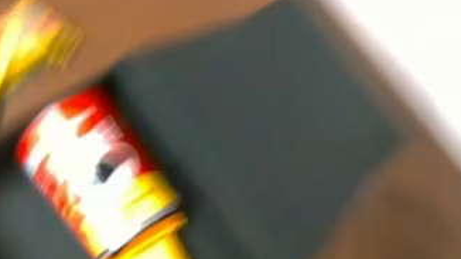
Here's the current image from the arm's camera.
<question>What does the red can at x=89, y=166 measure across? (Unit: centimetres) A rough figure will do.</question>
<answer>Around 7 cm across.</answer>
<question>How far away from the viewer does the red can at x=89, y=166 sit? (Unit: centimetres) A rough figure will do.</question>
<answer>Its depth is about 30 cm.</answer>
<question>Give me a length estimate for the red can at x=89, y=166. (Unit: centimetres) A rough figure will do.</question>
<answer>close to 10 cm</answer>
